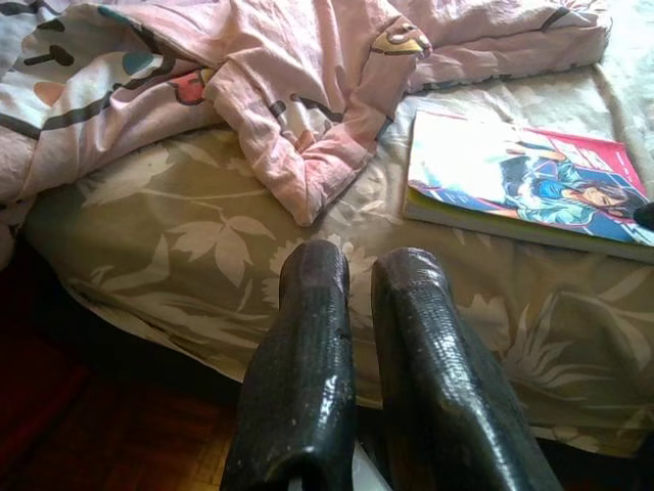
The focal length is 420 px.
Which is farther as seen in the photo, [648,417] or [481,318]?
[648,417]

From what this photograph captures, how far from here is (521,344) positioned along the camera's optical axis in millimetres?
341

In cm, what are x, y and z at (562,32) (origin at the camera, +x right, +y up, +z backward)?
(28.0, 25.3, -48.5)

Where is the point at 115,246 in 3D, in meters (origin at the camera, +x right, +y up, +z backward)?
(-0.187, -0.001, -0.365)

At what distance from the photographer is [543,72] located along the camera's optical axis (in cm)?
50.2

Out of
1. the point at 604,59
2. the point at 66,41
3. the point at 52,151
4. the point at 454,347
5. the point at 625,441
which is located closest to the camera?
the point at 454,347

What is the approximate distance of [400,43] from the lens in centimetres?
37.5

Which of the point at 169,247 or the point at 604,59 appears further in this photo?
the point at 604,59

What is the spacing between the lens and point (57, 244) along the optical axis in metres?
0.384

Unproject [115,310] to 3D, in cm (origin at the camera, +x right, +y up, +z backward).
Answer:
(-23.2, -7.1, -45.3)

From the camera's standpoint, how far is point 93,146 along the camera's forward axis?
33.9 centimetres

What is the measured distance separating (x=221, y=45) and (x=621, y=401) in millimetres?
498

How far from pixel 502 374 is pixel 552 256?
0.310 meters

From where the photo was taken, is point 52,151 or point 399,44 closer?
point 52,151

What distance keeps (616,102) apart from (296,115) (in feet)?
1.245

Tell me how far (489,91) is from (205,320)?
406 mm

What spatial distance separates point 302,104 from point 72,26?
0.210 meters

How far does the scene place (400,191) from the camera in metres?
0.365

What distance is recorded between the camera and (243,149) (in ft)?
1.147

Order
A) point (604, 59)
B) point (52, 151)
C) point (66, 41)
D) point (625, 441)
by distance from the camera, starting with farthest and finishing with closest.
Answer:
point (604, 59)
point (625, 441)
point (66, 41)
point (52, 151)

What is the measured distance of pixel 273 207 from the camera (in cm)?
35.2

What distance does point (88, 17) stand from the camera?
358 mm

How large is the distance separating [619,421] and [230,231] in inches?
16.60
